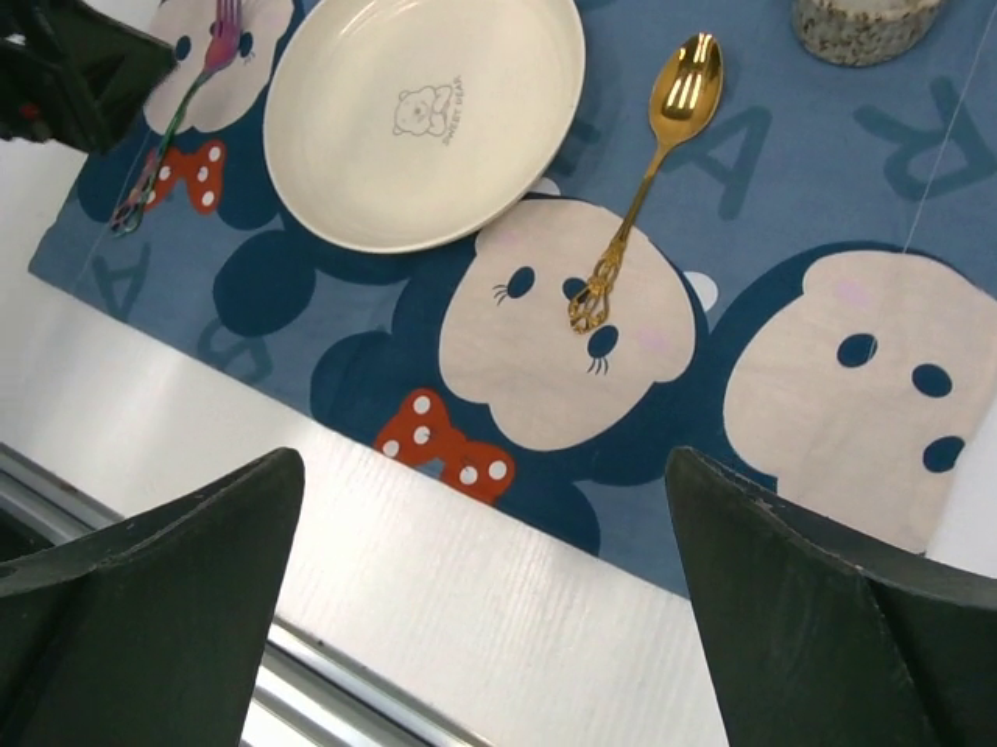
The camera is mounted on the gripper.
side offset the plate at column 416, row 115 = left 45mm
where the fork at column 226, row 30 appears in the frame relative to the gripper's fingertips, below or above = above
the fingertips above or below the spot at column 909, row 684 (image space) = above
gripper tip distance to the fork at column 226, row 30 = 438mm
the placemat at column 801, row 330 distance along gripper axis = 122mm
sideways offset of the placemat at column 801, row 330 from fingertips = right 148mm
